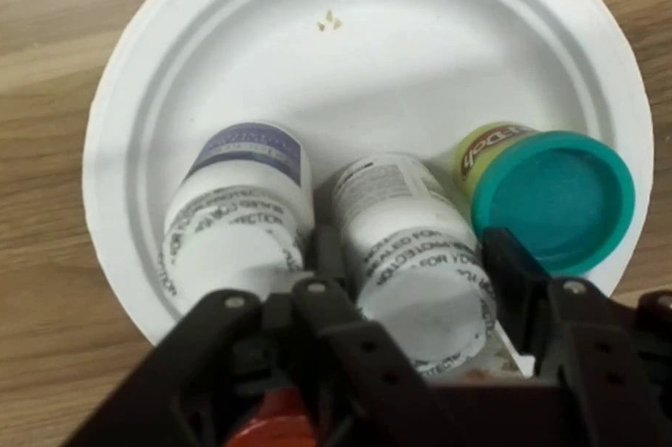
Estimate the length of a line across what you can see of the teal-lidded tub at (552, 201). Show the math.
Actual size ≈ 6.7 cm
Edge pixels: (460, 143), (624, 234)
Apparent size = sqrt((624 - 460)^2 + (234 - 143)^2) = 188 px
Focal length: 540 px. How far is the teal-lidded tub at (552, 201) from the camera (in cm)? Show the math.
Distance from the camera = focal length * actual size / apparent size = 540 * 6.7 / 188 = 19.2 cm
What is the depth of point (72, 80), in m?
0.210
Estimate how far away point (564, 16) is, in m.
0.189
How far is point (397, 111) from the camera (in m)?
0.216
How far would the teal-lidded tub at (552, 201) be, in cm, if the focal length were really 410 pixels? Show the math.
Distance from the camera = focal length * actual size / apparent size = 410 * 6.7 / 188 = 14.6 cm
